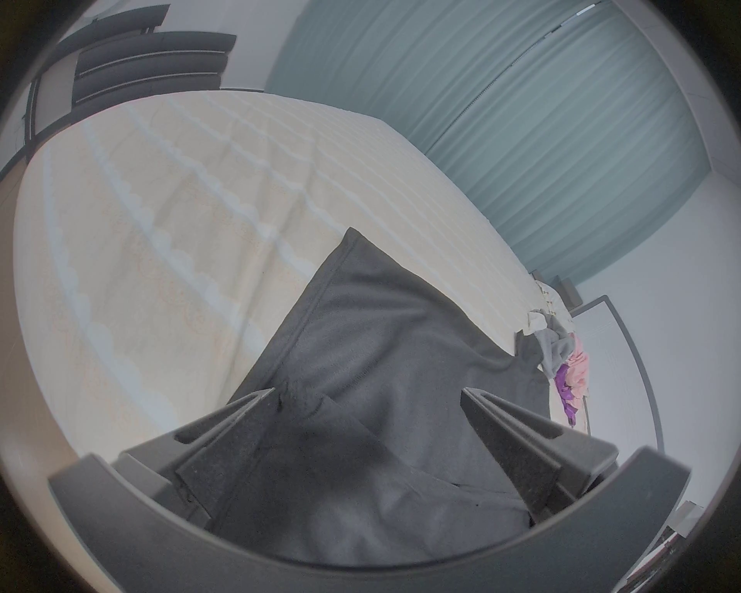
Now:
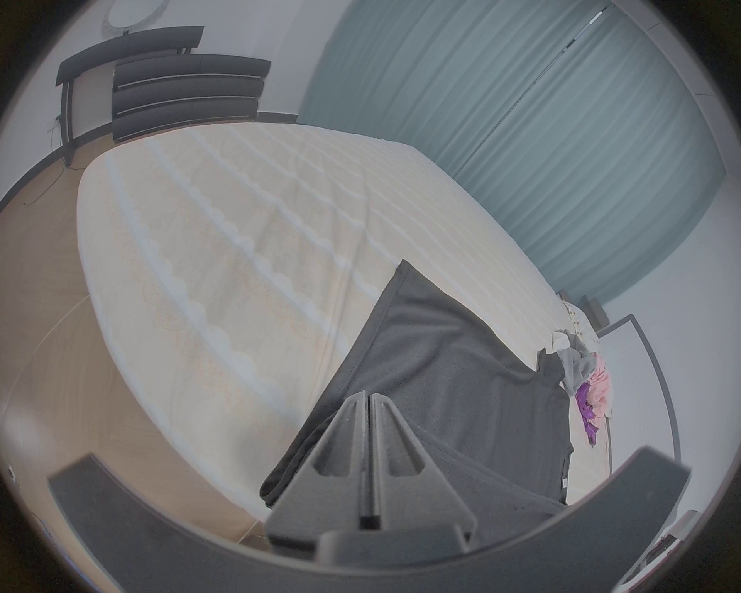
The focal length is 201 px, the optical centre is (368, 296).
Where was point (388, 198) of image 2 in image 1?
[342, 163]
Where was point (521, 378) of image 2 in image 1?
[499, 365]
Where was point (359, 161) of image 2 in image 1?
[313, 126]
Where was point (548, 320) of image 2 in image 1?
[523, 300]
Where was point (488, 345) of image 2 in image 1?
[459, 330]
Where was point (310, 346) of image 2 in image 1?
[208, 345]
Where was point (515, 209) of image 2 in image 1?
[487, 188]
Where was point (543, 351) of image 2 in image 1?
[520, 333]
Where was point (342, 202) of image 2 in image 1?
[280, 165]
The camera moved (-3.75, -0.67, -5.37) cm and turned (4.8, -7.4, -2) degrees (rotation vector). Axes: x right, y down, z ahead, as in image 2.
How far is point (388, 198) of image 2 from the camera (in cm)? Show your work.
Same point in image 1: (342, 163)
Lens distortion: too large to triangulate
Depth by eye ≈ 40.0 cm
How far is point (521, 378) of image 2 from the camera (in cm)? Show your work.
Same point in image 1: (499, 365)
Lens distortion: too large to triangulate
Depth by eye ≈ 29.5 cm
